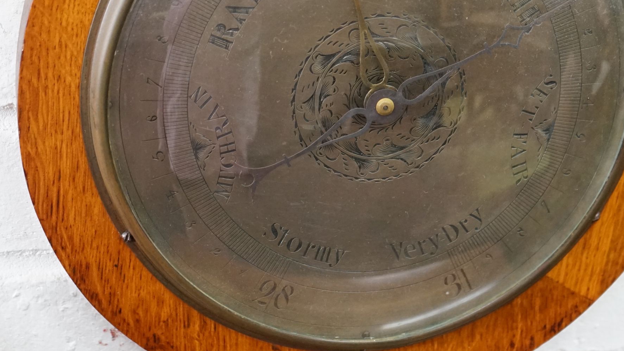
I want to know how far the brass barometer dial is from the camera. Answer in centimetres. 50.1 cm
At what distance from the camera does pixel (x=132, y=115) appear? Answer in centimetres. 48.7 cm
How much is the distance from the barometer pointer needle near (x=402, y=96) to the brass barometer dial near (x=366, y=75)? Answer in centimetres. 1.9 cm
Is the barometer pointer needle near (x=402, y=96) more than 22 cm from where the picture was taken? Yes
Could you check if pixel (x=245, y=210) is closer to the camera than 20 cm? No
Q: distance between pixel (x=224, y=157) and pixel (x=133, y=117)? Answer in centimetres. 4.4 cm
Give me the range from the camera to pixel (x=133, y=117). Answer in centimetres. 48.8 cm
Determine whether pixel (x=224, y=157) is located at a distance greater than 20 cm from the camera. Yes
